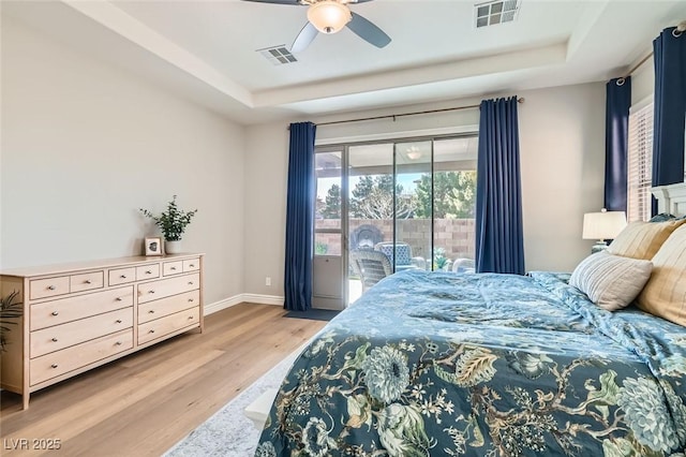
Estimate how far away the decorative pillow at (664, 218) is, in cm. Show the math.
Endpoints: (649, 220), (675, 216)
Real span: about 16.4 cm
Span in the image = sqrt((675 - 649)^2 + (220 - 216)^2) = 26 px
Focal length: about 320 px
Distance = focal length * real span / span in the image = 320 * 16.4 / 26 = 201.8 cm
